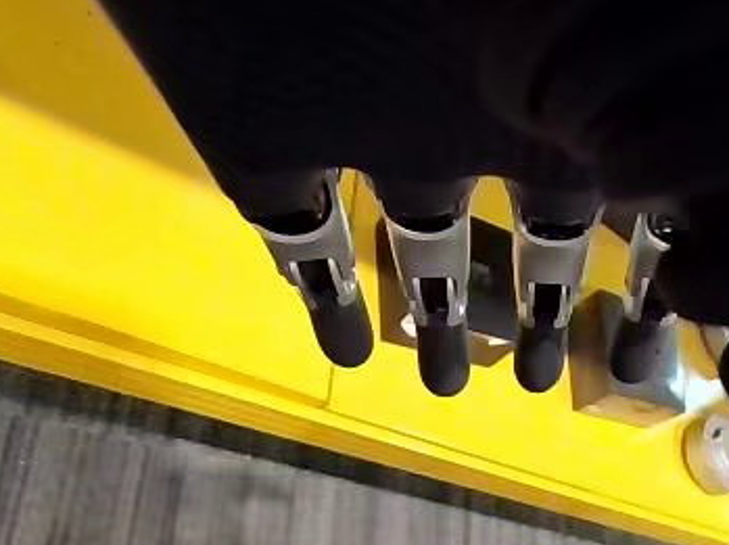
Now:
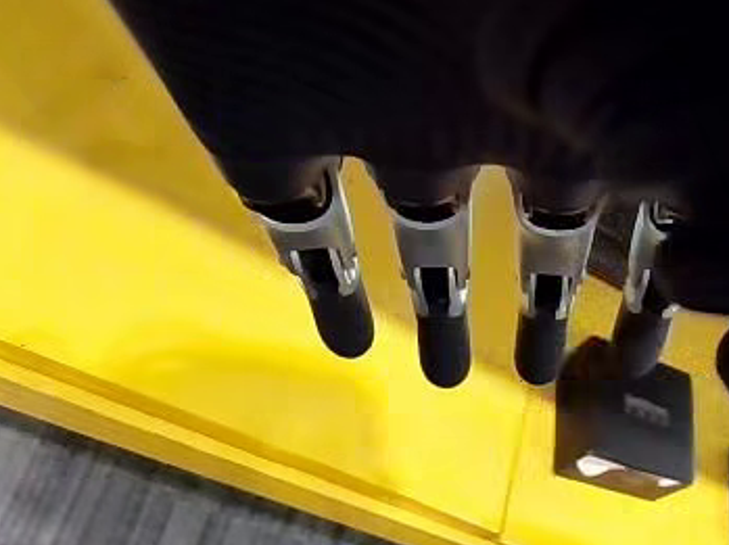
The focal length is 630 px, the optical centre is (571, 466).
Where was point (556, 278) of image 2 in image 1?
on the gripper
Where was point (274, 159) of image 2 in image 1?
on the gripper
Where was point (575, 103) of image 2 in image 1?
on the gripper
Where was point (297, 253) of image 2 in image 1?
on the gripper
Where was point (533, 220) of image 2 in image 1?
on the gripper
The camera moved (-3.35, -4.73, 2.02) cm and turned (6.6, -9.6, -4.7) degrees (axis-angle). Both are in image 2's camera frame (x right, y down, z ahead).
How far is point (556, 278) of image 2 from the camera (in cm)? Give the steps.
Match in image 1: it moves with the camera, so can't triangulate
Depth by eye ≈ 15.3 cm
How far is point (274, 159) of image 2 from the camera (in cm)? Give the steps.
Match in image 1: it moves with the camera, so can't triangulate
Depth by eye ≈ 8.3 cm
